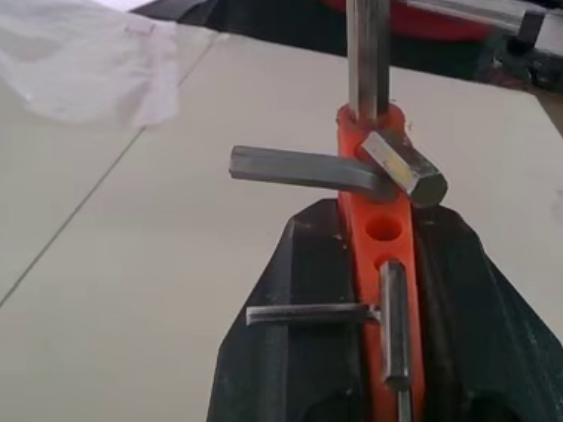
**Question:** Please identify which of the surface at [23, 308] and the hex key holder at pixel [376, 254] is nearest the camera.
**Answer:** The hex key holder at pixel [376, 254].

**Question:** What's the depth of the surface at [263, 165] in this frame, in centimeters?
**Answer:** 7.6cm.

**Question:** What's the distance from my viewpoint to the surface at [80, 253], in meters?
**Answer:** 0.319m.

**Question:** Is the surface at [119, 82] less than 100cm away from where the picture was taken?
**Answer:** Yes.

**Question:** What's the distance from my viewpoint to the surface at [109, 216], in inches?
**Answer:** 13.8in.

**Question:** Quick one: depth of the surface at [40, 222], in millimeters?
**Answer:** 336mm.

